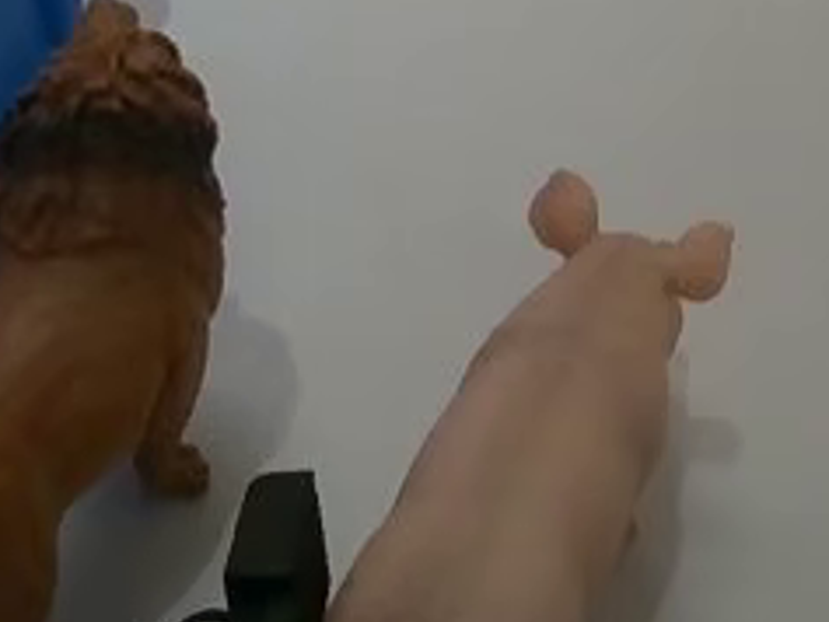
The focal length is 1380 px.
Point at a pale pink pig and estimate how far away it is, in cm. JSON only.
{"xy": [456, 616], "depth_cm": 16.6}
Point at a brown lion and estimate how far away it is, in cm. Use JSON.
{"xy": [82, 333], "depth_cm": 17.8}
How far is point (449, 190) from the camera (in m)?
0.274
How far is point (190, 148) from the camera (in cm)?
19.3
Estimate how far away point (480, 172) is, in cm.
27.9
